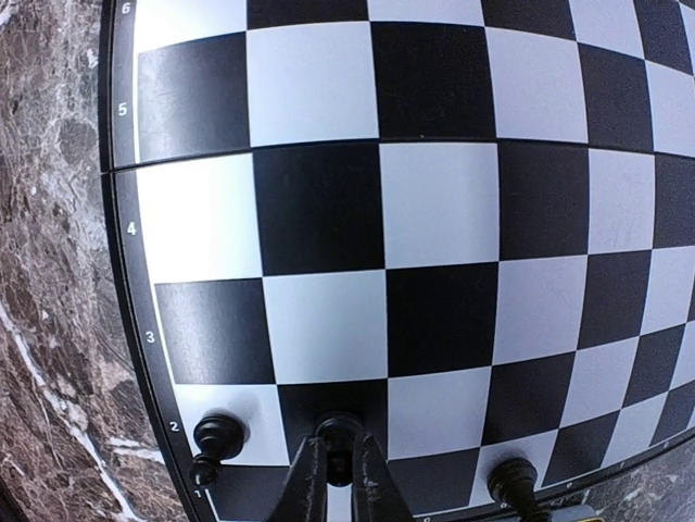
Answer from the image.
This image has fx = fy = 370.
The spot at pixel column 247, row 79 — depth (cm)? 8.4
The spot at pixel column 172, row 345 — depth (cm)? 9.8
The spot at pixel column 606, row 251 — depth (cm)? 9.5
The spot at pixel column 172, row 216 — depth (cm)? 9.0
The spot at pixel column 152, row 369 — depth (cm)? 9.9
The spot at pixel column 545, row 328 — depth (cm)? 9.9
